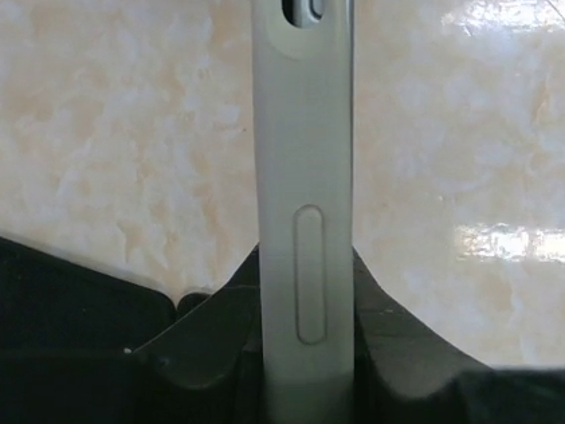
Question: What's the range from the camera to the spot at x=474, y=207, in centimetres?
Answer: 32.3

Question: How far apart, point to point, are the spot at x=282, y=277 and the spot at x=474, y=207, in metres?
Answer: 0.271

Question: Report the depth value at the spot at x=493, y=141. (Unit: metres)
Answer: 0.320

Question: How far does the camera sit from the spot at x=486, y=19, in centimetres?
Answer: 31.9

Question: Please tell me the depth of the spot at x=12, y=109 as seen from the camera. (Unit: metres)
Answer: 0.396

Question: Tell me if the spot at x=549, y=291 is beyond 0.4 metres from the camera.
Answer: No

